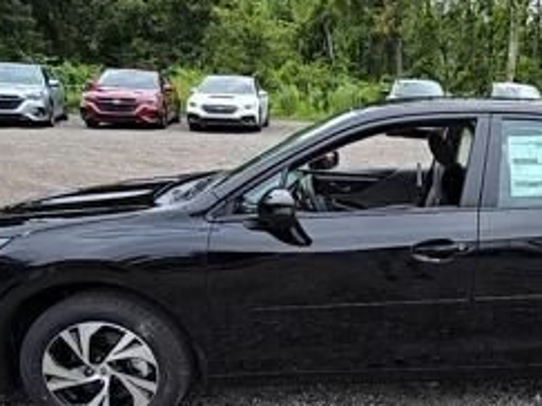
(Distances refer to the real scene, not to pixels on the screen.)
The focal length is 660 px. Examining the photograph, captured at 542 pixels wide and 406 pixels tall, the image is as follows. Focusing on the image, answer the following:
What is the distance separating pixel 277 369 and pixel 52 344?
0.92 meters

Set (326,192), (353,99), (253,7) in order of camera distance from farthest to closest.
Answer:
(253,7)
(353,99)
(326,192)

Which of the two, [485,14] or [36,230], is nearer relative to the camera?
[36,230]

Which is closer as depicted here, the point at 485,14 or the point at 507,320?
the point at 507,320

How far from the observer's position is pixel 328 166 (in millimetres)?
3720

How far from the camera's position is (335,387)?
10.6ft

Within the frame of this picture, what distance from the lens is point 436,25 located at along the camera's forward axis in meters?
32.0

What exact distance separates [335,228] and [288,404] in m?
0.94

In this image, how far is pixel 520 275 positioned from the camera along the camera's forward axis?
104 inches

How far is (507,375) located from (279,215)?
48.5 inches

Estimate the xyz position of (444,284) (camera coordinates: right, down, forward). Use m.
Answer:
(0.73, 0.34, 2.70)

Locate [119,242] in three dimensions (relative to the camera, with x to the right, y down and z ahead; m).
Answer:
(-0.58, 0.17, 2.93)

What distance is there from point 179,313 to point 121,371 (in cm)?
36

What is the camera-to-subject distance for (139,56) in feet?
114

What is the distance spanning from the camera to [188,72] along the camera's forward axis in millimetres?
27545

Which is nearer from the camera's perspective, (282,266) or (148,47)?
(282,266)

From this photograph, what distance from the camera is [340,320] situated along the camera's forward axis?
110 inches

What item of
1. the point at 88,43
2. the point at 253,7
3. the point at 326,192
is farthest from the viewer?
the point at 88,43

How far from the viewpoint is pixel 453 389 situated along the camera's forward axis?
3.14 meters

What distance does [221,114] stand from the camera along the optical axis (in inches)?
651

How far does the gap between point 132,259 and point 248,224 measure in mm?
481

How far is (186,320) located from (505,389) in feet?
5.12

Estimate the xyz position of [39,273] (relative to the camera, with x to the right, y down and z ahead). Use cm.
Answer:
(-90, 30, 299)
